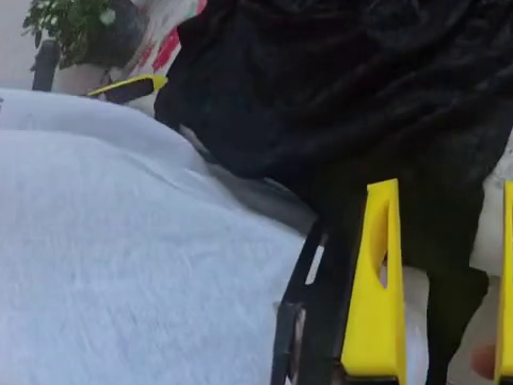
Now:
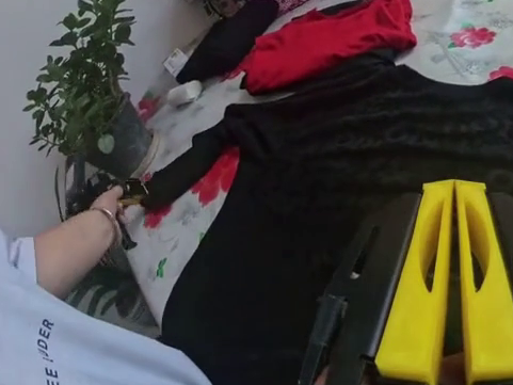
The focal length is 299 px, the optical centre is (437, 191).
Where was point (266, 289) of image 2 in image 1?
[281, 14]
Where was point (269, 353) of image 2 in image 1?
[288, 55]
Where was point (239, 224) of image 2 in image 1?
out of view
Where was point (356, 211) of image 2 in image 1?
out of view
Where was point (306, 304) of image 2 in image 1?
out of view
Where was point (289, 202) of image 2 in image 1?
out of view
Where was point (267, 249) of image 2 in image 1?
out of view
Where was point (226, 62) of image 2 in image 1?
out of view
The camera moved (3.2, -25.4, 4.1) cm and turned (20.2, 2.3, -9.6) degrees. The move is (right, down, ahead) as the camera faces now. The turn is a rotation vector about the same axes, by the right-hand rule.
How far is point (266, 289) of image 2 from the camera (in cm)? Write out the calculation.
Same point in image 1: (281, 14)
Lens distortion: too large to triangulate
Estimated depth ≈ 32.3 cm
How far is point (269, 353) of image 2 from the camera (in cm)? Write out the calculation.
Same point in image 1: (288, 55)
Lens distortion: too large to triangulate
Estimated depth ≈ 28.1 cm
